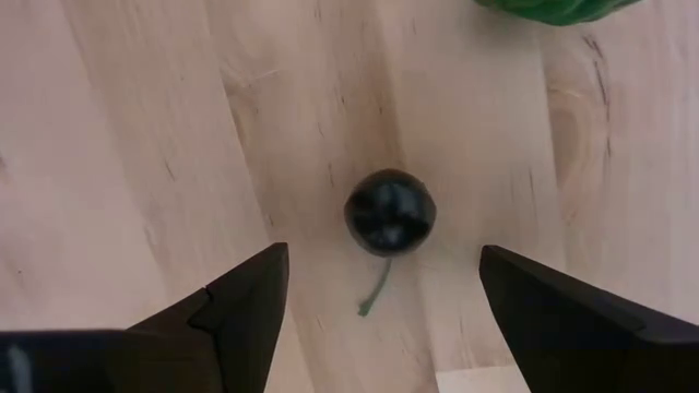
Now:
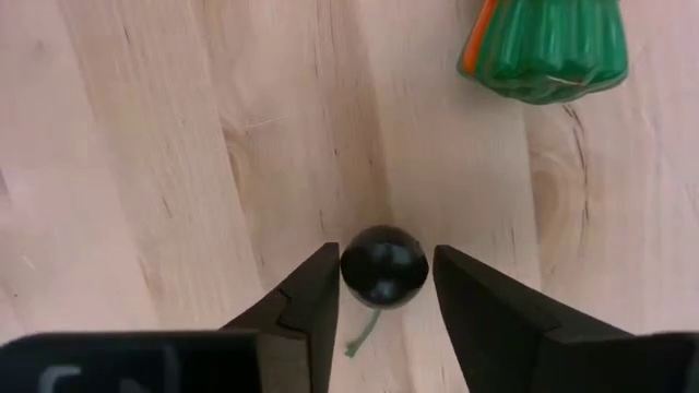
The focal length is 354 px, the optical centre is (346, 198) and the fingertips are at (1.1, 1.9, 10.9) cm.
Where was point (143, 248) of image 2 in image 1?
[148, 215]
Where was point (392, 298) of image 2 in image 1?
[400, 245]
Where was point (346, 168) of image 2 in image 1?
[355, 117]
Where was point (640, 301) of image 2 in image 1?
[667, 242]
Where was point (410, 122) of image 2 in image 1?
[420, 63]
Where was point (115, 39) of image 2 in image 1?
out of view
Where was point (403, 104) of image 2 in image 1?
[412, 44]
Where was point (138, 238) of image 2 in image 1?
[142, 206]
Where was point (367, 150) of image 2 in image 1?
[376, 96]
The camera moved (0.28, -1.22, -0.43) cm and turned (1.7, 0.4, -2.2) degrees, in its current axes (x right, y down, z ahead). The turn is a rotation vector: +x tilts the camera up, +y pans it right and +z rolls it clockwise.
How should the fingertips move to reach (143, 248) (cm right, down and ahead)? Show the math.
Same point in image 1: (148, 215)
Lens distortion: small
Without the rotation = (148, 215) rotated by (-1.7, -0.4, 2.2) degrees = (144, 218)
Shift in y = 218 - 248 = -30 px
Pixels from centre = 218 - 198 = 20 px
Depth = (focal length * move down - pixels from centre * move ahead) / shift = (354 * (-1.22) - 20 * (-0.43)) / (-30) = (-431.88 - (-8.6)) / (-30) = -423.28 / (-30) = 14.1 cm
Right of the camera = (x - centre x) * depth / focal length = (143 - 346) * 14.1 / 354 = -8.1 cm
Down from the camera = (y - centre y) * depth / focal length = (248 - 198) * 14.1 / 354 = 2.0 cm
From the fingertips = (right, down, depth) - fingertips = (-8.1, 2.0, 14.1) - (1.1, 1.9, 10.9) = (-9.2, 0.1, 3.2) cm
Would the fingertips close on that exact spot? no
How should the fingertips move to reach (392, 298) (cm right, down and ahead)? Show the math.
Same point in image 1: (400, 245)
Lens distortion: small
Without the rotation = (400, 245) rotated by (-1.7, -0.4, 2.2) degrees = (396, 258)
Shift in y = 258 - 298 = -40 px
Pixels from centre = 258 - 198 = 60 px
Depth = (focal length * move down - pixels from centre * move ahead) / shift = (354 * (-1.22) - 60 * (-0.43)) / (-40) = (-431.88 - (-25.8)) / (-40) = -406.08 / (-40) = 10.2 cm
Right of the camera = (x - centre x) * depth / focal length = (392 - 346) * 10.2 / 354 = 1.3 cm
Down from the camera = (y - centre y) * depth / focal length = (298 - 198) * 10.2 / 354 = 2.9 cm
From the fingertips = (right, down, depth) - fingertips = (1.3, 2.9, 10.2) - (1.1, 1.9, 10.9) = (0.2, 1.0, -0.7) cm
Would the fingertips close on that exact spot? yes
